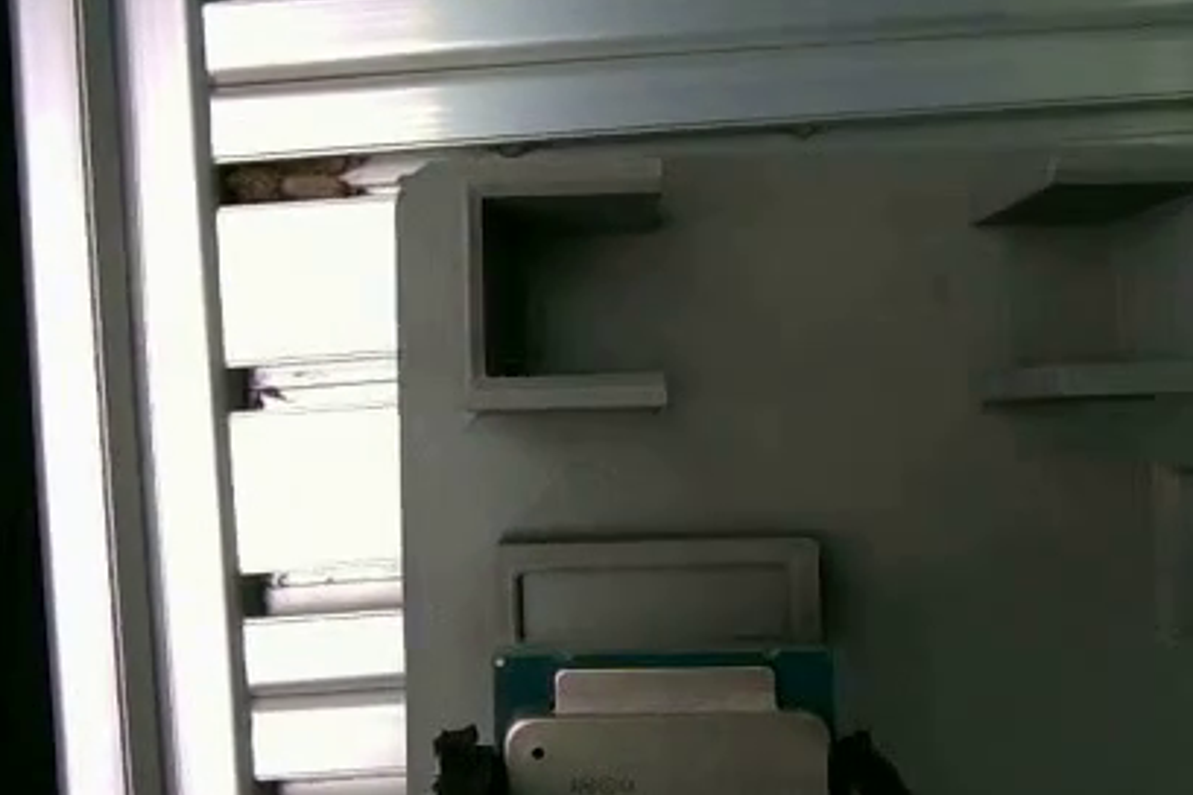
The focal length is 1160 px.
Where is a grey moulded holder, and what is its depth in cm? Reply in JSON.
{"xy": [1124, 258], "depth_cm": 21.1}
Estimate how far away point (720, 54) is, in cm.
22.5
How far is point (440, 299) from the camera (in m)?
0.218
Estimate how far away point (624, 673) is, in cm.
15.4
